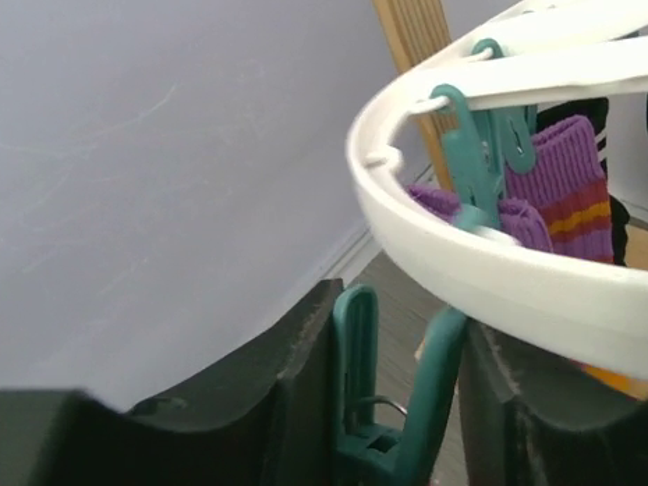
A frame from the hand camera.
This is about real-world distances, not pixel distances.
distance from the spot at (92, 166) to the spot at (92, 106) is roughly 57 mm
distance from the spot at (84, 185) to the spot at (276, 91) is roughly 224 mm
distance from the spot at (337, 320) to the spot at (155, 254) is roughly 595 mm
From the camera's viewpoint, the farther of the spot at (92, 166) and the spot at (276, 91) is the spot at (276, 91).
